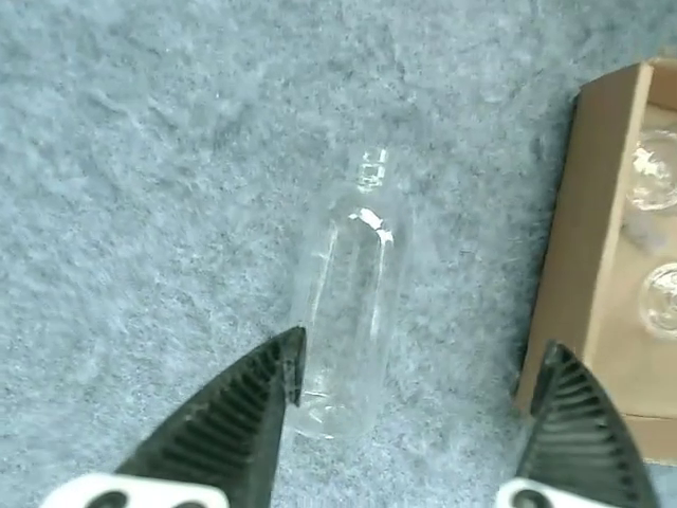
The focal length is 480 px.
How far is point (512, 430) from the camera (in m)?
0.231
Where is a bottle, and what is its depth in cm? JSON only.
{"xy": [355, 243], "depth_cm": 20.9}
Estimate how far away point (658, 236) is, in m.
0.225
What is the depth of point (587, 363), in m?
0.181
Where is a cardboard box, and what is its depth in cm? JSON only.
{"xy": [586, 309], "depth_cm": 18.4}
